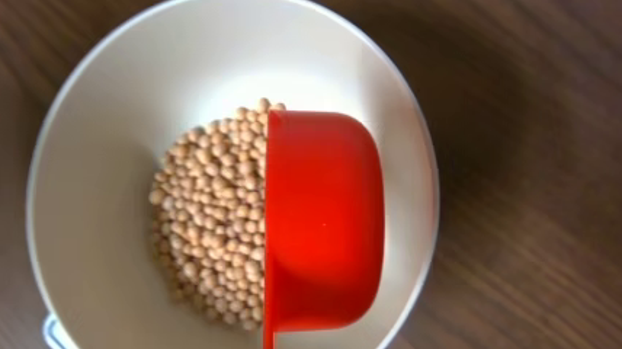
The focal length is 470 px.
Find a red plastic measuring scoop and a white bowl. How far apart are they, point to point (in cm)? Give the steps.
Red plastic measuring scoop: pixel (324, 198), depth ≈ 9.5 cm
White bowl: pixel (221, 48), depth ≈ 20.7 cm
Difference in the image plane ≈ 8.2 cm
Depth difference = 20.7 − 9.5 = 11.2 cm
Distance = √(difference in the image plane² + depth difference²) = √(8.2² + 11.2²) = 13.9 cm
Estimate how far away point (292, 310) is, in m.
0.10
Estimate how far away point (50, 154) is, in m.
0.20
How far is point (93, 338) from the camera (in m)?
0.20
